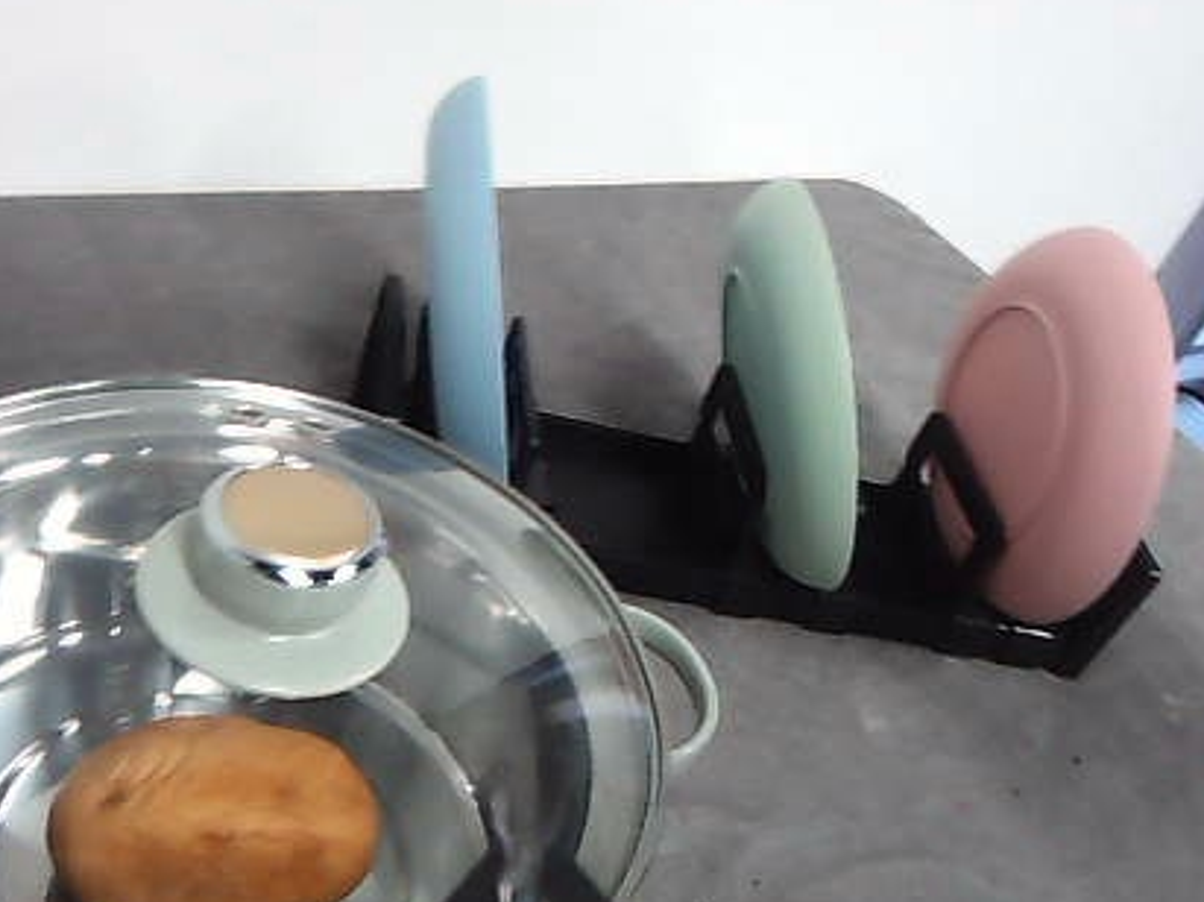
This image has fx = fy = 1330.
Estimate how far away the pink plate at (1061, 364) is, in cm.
66.3
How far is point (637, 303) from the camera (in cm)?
89.1
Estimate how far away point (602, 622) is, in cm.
43.0
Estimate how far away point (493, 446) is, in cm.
54.7
